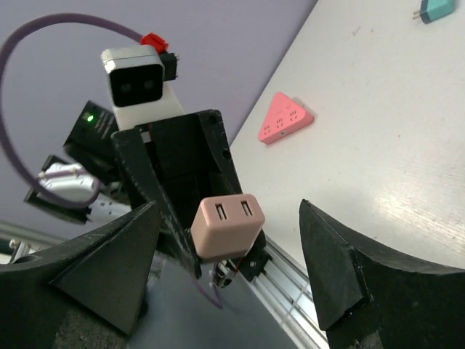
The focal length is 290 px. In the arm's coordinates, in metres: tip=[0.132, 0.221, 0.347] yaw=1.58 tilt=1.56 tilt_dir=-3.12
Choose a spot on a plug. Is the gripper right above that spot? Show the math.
Plug: pixel (228, 222)
Spot straight below the gripper: (455, 314)
Offset right in the image ≈ -0.019 m
Offset up in the image ≈ 0.006 m
Image right, in the arm's axes = (cos(yaw), sin(yaw)) = (cos(1.58), sin(1.58)) = (-0.009, 1.000)
Image up, in the arm's axes = (-sin(yaw), cos(yaw)) = (-1.000, -0.009)
Move = offset right × image right + offset up × image up = -0.019 × (-0.009, 1.000) + 0.006 × (-1.000, -0.009) = (-0.006, -0.019) m
New position = tip + move = (0.132, 0.221) + (-0.006, -0.019) = (0.126, 0.202) m
Length of the move = √((-0.006)² + (-0.019)²) = 0.01992 m
Lined up (within 0.02 m)? 0.01992 < 0.02, so yes
